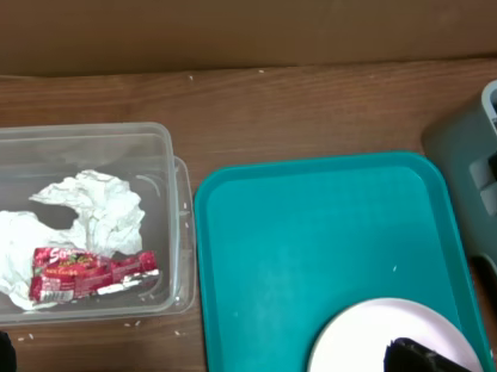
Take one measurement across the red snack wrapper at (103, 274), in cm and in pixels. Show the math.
Physical size ≈ 13.0 cm
Opposite edges: (34, 274), (155, 274)
Size in the image = 155 − 34 = 121 px
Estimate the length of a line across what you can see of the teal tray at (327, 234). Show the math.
Physical size ≈ 30.6 cm
Opposite edges: (202, 305), (468, 275)
Size in the image = √((468 − 202)² + (305 − 275)²) = 268 px
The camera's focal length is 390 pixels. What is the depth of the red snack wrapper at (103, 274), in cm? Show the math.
Distance = focal length × physical size / size in the image = 390 × 13.0 / 121 = 41.9 cm
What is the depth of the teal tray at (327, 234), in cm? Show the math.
Distance = focal length × physical size / size in the image = 390 × 30.6 / 268 = 44.5 cm
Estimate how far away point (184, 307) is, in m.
0.44
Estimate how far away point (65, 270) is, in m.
0.42
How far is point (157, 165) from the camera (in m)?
0.46
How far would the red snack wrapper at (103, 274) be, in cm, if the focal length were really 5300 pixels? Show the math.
Distance = focal length × physical size / size in the image = 5300 × 13.0 / 121 = 569.4 cm
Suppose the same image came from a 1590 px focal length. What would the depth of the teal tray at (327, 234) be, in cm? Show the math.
Distance = focal length × physical size / size in the image = 1590 × 30.6 / 268 = 181.5 cm
